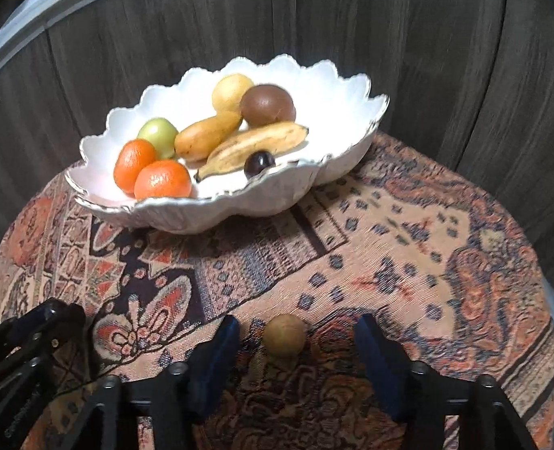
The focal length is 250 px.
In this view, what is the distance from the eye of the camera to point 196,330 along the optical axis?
0.430ft

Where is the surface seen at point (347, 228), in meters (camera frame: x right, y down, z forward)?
(0.048, 0.002, 0.166)

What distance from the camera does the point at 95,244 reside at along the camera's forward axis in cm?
18.5

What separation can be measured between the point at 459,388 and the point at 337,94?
26.2 cm

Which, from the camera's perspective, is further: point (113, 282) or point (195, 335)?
point (113, 282)

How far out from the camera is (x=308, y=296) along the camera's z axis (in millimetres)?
140

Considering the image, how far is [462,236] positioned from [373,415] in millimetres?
147

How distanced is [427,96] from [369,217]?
0.212m

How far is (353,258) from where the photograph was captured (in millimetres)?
153

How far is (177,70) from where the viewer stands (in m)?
0.361

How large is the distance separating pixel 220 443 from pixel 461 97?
0.368m

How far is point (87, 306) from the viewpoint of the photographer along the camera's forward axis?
14.5 centimetres

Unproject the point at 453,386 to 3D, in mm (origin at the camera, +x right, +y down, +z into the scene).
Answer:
(57, 51, 53)

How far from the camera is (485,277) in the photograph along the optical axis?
0.131 m

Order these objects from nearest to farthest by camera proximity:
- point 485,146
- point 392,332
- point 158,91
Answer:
point 392,332, point 485,146, point 158,91

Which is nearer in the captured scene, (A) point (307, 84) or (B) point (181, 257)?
(B) point (181, 257)

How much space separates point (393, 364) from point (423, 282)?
0.084 m

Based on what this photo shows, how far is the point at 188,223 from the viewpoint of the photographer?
129mm

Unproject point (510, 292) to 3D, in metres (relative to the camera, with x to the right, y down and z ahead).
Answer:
(0.172, 0.044, 0.119)

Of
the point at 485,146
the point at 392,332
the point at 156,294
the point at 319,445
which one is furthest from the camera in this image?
the point at 485,146

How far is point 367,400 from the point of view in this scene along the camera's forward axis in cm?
9.7

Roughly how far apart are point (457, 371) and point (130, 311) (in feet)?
0.687

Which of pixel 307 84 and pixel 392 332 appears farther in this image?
pixel 307 84
